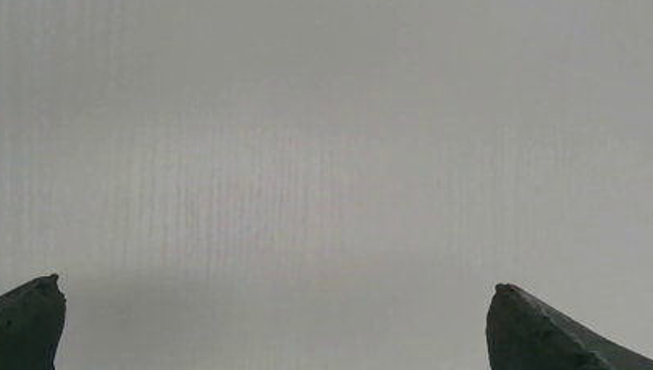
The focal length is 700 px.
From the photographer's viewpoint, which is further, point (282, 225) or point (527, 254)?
point (527, 254)

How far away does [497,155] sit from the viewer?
0.352m

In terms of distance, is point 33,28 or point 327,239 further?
point 327,239

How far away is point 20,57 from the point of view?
0.848 ft

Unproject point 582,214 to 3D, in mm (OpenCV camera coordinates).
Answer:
(137, 16, 375)

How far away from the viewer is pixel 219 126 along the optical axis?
29.1 cm

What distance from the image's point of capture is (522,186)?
35.8 cm

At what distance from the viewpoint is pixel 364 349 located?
0.315 meters

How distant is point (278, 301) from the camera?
0.299 meters

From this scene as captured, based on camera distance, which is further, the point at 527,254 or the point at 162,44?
the point at 527,254

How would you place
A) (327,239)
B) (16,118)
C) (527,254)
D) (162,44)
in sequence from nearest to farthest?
(16,118), (162,44), (327,239), (527,254)

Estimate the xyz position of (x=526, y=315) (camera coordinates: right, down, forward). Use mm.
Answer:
(36, 23, 125)

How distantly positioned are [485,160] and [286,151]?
0.107m

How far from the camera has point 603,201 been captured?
38.2cm

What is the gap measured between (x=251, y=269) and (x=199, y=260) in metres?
0.023

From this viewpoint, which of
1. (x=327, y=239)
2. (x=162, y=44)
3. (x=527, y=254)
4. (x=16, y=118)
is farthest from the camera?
(x=527, y=254)

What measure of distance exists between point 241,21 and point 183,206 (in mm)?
83

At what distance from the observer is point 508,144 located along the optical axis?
1.166 feet

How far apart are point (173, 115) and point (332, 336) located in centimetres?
11.9

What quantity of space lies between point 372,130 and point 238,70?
0.225 ft

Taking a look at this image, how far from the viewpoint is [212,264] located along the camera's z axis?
0.287m

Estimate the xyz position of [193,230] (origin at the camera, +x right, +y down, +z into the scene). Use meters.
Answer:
(-0.055, 0.019, 0.284)

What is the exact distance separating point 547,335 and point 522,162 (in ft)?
0.840
